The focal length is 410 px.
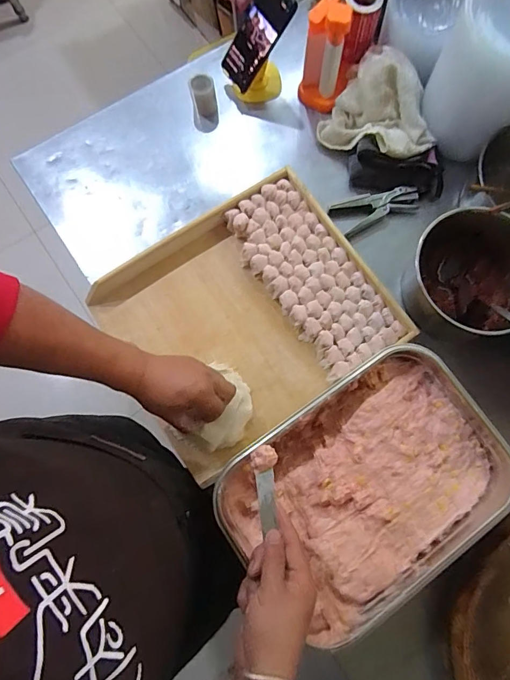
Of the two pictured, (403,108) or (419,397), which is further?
(403,108)

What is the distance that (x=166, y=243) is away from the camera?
65.0 centimetres

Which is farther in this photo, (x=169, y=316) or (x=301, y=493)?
(x=169, y=316)

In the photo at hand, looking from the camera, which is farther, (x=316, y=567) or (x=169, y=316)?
(x=169, y=316)

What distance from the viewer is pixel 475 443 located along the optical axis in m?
0.543

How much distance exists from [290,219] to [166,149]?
0.842ft

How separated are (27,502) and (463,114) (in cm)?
76.1

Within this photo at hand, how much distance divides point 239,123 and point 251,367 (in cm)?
44.9

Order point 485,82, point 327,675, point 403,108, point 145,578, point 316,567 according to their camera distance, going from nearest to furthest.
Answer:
1. point 145,578
2. point 316,567
3. point 485,82
4. point 403,108
5. point 327,675

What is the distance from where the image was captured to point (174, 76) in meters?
0.752

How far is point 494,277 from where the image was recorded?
0.627 metres

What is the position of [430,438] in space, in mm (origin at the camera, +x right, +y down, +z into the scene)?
(237, 133, 541)

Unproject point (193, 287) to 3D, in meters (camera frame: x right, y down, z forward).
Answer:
(-0.096, -0.085, 0.663)

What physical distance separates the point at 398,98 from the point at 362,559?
2.315 ft

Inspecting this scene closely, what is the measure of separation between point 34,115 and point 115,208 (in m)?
1.469

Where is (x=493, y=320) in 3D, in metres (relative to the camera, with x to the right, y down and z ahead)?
(0.372, -0.030, 0.614)

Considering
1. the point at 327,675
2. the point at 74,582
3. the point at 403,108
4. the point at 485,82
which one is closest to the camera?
the point at 74,582

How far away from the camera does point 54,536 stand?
0.292 m

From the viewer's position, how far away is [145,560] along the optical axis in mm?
366

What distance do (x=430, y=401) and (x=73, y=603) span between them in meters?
0.462

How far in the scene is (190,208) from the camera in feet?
2.339

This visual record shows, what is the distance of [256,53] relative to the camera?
0.680 meters

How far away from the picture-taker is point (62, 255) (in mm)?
1645
